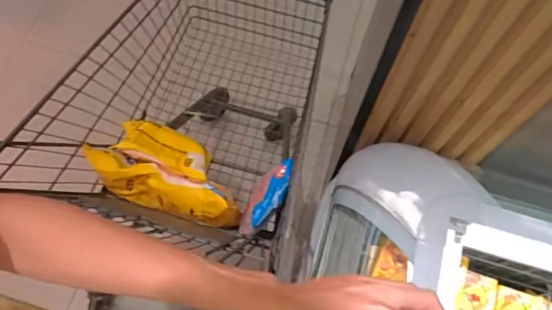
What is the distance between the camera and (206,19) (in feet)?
3.779

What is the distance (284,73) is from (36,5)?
130.1 centimetres

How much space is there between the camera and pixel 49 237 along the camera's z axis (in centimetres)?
37.5

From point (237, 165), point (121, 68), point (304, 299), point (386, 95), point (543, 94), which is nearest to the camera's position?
point (304, 299)

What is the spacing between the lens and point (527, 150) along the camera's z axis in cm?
72.0

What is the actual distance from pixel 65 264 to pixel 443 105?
555mm

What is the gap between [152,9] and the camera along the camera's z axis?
38.33 inches

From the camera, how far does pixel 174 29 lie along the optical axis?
3.583 ft

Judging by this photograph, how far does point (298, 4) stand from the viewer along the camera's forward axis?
3.420 ft

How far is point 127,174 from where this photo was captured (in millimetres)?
881

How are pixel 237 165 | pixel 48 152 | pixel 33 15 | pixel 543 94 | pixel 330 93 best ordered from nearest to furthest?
pixel 543 94, pixel 48 152, pixel 237 165, pixel 330 93, pixel 33 15

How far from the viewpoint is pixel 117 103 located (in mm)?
959

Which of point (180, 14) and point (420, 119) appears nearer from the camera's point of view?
point (420, 119)

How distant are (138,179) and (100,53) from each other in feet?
0.814

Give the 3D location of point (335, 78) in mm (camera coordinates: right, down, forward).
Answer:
(218, -284, 1683)

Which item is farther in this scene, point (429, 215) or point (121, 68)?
point (121, 68)

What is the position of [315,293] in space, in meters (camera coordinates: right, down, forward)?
(0.035, 0.125, 0.410)

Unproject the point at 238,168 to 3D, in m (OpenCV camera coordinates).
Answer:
(-0.088, 0.032, 1.085)

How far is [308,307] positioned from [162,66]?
830mm

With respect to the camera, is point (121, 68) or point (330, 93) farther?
point (330, 93)

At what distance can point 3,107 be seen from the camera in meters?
1.701

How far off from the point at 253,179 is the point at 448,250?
0.548 meters

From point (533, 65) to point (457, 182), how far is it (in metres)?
0.179
